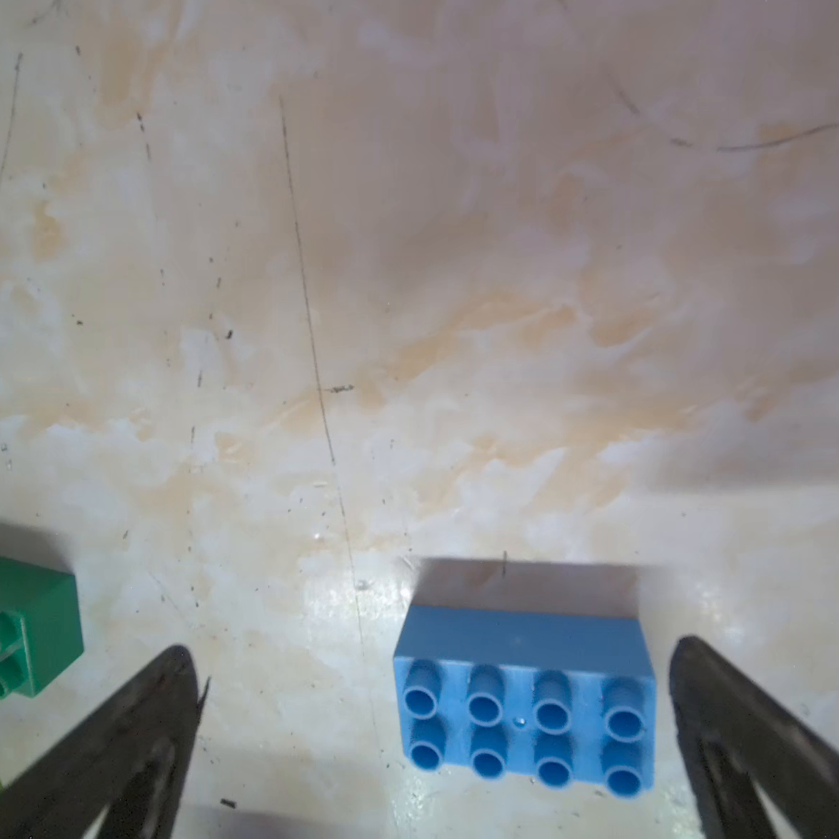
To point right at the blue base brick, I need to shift 2.2 centimeters right and 2.5 centimeters down.
